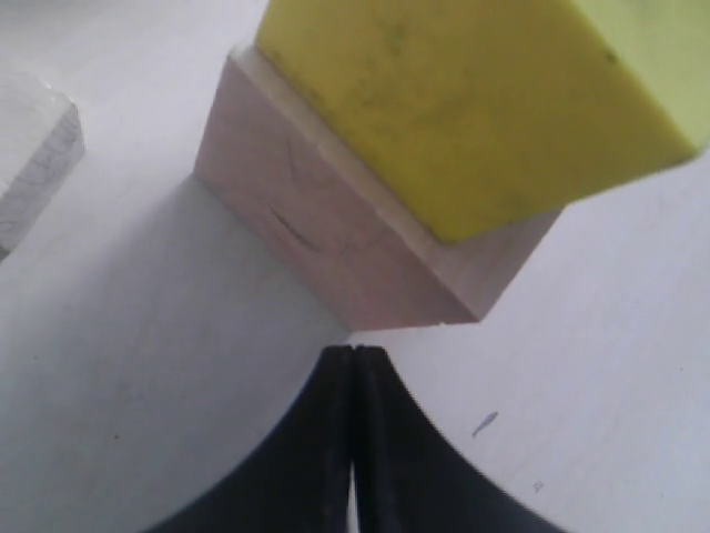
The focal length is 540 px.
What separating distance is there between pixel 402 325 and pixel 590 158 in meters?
0.087

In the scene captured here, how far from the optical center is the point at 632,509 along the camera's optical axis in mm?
224

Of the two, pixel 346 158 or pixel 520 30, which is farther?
pixel 346 158

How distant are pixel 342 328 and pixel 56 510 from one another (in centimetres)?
9.8

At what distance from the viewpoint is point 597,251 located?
0.244 m

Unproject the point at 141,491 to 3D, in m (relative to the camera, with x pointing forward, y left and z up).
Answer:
(0.161, 0.061, -0.072)

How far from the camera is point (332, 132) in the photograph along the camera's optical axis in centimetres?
11.5

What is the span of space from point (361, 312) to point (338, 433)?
0.091 m

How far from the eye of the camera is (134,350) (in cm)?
16.7

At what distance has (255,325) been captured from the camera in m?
0.182

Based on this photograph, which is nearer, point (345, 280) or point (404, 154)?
point (404, 154)

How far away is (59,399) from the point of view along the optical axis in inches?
6.21

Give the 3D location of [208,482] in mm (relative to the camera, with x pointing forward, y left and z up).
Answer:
(168, 44, -73)

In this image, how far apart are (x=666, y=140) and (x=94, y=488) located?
0.164 m

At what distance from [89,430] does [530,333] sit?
16.2 cm

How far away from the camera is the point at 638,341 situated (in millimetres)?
243

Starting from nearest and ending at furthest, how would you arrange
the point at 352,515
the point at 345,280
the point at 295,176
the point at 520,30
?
the point at 520,30
the point at 295,176
the point at 345,280
the point at 352,515

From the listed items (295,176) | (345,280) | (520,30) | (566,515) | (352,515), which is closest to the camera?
(520,30)

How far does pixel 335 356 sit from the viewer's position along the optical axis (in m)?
0.109

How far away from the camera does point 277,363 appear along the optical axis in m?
0.182

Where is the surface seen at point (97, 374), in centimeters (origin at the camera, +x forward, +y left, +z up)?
(16.2, 7.5, -3.9)

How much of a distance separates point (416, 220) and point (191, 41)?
122 mm

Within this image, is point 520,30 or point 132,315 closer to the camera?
point 520,30
